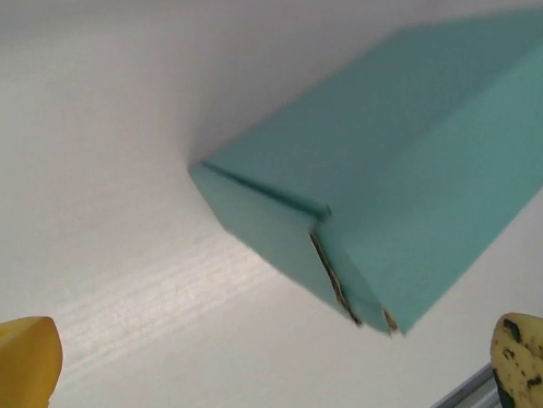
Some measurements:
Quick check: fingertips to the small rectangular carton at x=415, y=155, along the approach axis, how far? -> Around 38 millimeters.
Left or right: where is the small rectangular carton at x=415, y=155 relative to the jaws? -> Right.
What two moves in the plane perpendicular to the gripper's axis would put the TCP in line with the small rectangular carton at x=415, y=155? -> 37 millimeters right, 27 millimeters up.
